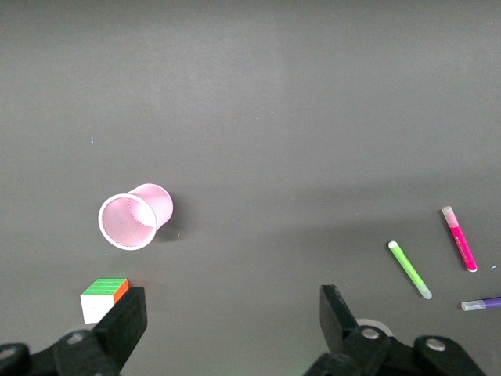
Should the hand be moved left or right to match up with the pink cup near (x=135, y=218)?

Left

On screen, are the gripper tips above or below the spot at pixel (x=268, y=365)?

Above

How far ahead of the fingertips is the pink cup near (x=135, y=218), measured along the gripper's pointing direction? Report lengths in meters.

0.366 m

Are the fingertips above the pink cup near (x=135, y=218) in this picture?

No

